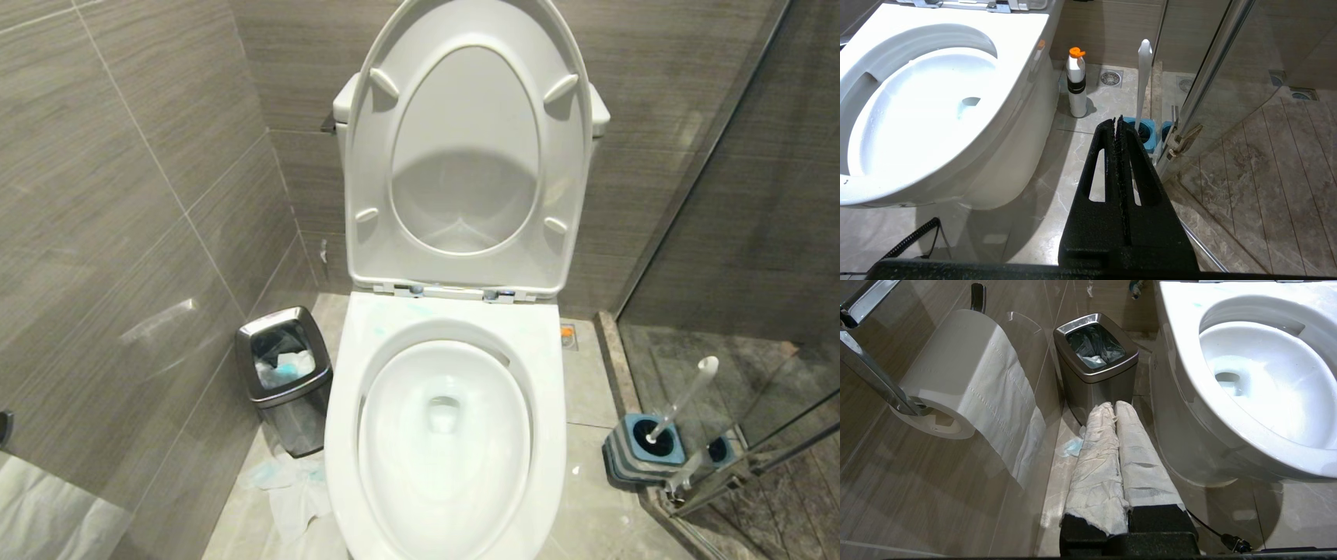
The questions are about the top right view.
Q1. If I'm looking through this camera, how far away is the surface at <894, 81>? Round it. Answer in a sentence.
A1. The range from the camera to the surface at <894, 81> is 57 cm.

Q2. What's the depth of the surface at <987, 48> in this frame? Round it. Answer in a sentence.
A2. The image puts the surface at <987, 48> at a depth of 58 cm.

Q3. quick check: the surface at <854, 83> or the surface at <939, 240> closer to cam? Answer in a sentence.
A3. Of the two, the surface at <854, 83> and the surface at <939, 240>, the one nearest the camera is the surface at <854, 83>.

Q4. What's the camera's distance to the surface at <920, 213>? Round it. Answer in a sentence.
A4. The surface at <920, 213> appears at a camera distance of 76 cm.

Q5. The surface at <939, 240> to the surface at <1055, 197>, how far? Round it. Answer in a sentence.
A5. The distance from the surface at <939, 240> to the surface at <1055, 197> is 35 cm.

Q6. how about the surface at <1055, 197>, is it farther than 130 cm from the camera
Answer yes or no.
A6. no

